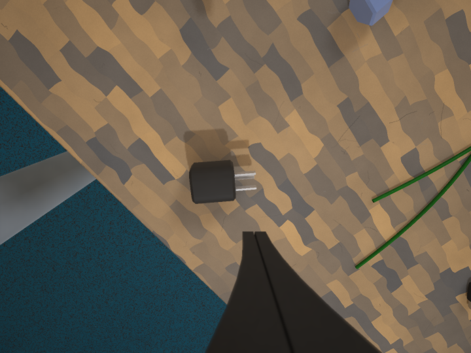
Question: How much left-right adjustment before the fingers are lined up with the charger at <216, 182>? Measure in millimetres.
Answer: left 19mm

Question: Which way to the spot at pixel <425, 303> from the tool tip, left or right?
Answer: right

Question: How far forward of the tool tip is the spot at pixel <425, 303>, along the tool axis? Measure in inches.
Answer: 5in

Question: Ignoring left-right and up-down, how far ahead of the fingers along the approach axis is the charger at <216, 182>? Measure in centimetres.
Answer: 9cm

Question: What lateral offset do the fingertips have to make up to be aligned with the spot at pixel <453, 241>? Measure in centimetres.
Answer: right 22cm

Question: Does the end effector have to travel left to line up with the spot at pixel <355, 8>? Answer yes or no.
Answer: no

